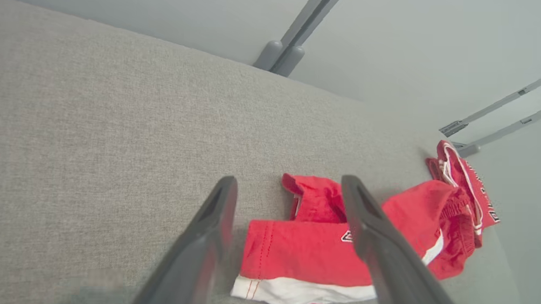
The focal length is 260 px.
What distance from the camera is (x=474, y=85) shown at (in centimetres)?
93.4

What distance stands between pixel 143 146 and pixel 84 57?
4.09 inches

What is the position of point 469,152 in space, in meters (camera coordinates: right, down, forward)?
(0.945, -0.002, 1.155)

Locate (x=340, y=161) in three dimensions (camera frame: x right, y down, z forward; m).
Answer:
(0.094, 0.013, 0.345)

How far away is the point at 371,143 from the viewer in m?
0.41

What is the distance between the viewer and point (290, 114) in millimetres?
349

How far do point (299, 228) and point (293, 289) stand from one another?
4.9cm

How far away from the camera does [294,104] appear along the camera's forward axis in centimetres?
37.0

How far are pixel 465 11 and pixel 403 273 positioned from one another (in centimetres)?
84.1

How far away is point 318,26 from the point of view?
0.64 meters

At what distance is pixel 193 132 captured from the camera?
260mm

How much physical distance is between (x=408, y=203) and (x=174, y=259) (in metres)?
0.24

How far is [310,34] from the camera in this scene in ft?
2.14

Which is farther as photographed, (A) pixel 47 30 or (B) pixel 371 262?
(A) pixel 47 30

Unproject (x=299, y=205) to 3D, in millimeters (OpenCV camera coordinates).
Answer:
(27, 49, 240)

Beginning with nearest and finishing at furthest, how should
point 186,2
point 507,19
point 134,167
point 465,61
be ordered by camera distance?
point 134,167 → point 186,2 → point 507,19 → point 465,61

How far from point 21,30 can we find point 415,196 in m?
0.40

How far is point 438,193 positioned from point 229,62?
30.4 centimetres

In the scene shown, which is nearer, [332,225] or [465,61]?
[332,225]

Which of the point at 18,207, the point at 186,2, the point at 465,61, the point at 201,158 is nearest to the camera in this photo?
the point at 18,207

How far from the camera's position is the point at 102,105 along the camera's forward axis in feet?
0.76

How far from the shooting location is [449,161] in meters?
0.45

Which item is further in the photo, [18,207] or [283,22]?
[283,22]
